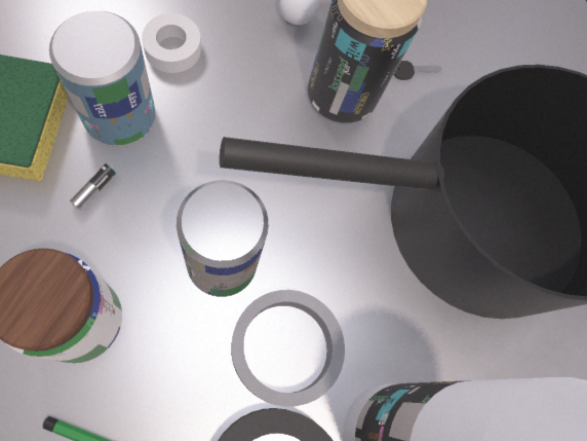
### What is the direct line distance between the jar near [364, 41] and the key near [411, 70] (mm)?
166

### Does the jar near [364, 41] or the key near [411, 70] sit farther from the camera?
key

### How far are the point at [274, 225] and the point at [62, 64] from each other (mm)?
232

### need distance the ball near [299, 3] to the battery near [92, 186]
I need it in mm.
286

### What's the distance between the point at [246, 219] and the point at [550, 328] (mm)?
322

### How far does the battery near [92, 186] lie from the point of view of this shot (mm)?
448

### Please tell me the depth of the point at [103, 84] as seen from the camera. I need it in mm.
383

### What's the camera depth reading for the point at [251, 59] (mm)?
536

